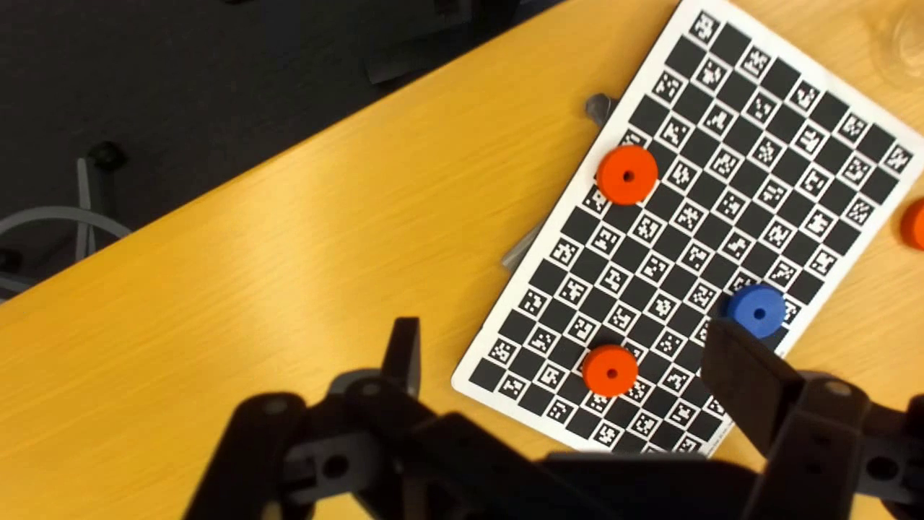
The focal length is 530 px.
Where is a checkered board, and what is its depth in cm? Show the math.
Position in the image: (782, 58)
Edge pixels: (543, 433), (814, 62)
Apparent span = sqrt((814 - 543)^2 + (433 - 62)^2) = 459 px
True span: about 29.9 cm
Distance from the camera = focal length * true span / apparent span = 530 * 29.9 / 459 = 34.5 cm
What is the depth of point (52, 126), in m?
1.399
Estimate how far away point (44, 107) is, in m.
1.389
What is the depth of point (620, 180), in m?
0.329
